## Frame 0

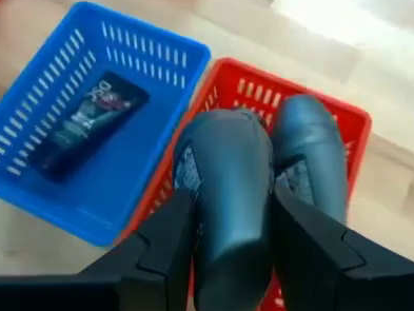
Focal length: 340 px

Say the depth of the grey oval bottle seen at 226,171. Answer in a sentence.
I'd estimate 9.8 centimeters.

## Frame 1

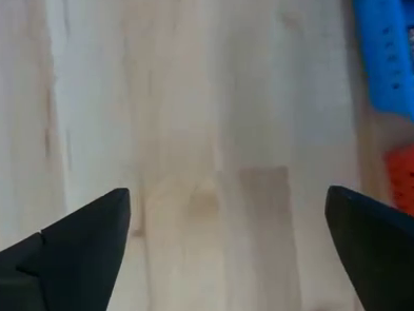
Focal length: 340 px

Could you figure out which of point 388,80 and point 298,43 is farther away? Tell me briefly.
Farther: point 298,43

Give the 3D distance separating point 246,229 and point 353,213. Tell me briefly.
~11.7 centimeters

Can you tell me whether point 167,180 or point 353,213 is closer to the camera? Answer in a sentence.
Point 353,213 is closer to the camera.

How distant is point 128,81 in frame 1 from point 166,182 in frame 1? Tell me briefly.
Roughly 6.3 centimeters.

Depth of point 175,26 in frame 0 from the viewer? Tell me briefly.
Close to 31.9 centimeters.

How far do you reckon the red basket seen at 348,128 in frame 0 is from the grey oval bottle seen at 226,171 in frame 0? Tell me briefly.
approx 15.6 centimeters

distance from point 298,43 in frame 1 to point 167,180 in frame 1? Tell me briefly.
Roughly 11.2 centimeters in a straight line.

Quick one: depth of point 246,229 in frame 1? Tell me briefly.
20.5 centimeters or so.

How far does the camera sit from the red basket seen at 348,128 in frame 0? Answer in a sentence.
It's about 22.5 centimeters away.

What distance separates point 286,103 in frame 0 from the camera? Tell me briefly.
21.8 centimeters.

